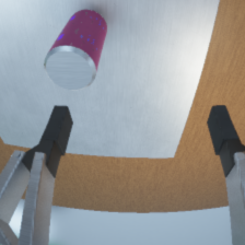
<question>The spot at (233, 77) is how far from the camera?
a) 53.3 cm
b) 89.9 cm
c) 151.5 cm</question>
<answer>c</answer>
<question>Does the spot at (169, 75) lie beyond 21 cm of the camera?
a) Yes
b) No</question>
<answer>a</answer>
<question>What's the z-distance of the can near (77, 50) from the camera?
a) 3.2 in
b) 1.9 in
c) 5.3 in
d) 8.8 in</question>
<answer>d</answer>
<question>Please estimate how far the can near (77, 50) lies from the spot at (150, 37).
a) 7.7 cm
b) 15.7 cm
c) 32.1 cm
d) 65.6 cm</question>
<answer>b</answer>
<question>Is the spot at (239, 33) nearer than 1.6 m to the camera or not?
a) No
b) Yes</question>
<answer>b</answer>
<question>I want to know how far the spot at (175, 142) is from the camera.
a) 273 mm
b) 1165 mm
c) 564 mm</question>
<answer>c</answer>
